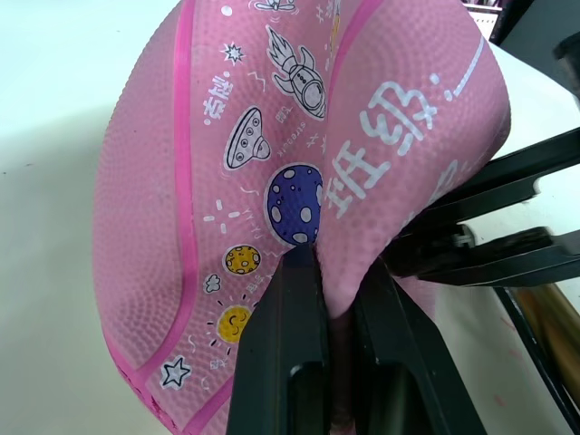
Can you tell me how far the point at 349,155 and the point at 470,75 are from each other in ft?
0.097

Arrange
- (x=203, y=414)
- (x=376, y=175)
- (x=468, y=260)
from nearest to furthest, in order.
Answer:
(x=376, y=175) → (x=203, y=414) → (x=468, y=260)

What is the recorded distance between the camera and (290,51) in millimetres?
107

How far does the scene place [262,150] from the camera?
10.6cm

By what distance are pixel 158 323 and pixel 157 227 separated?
0.088 feet

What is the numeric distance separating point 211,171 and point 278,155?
0.067 ft

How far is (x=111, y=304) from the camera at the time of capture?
0.333ft

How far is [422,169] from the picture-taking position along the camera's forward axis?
6.3cm

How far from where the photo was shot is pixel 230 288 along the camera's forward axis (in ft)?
0.336

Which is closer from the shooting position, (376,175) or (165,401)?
(376,175)

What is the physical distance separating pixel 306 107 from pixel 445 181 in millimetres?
54

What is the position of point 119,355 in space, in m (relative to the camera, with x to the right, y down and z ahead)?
(-0.048, 0.038, 0.099)

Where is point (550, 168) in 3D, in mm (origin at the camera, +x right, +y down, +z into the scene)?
(80, -16, 110)

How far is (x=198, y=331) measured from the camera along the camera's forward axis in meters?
0.099

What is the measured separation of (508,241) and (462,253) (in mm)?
16

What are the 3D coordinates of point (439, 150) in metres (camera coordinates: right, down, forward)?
(0.027, -0.012, 0.064)

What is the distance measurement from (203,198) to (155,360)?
4.6cm

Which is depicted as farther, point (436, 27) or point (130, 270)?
point (130, 270)

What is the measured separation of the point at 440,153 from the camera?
0.064 meters

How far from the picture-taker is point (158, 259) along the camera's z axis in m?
0.100

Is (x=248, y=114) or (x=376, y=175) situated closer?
(x=376, y=175)

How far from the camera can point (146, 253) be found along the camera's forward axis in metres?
0.100

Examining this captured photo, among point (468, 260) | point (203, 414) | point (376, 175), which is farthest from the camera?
point (468, 260)
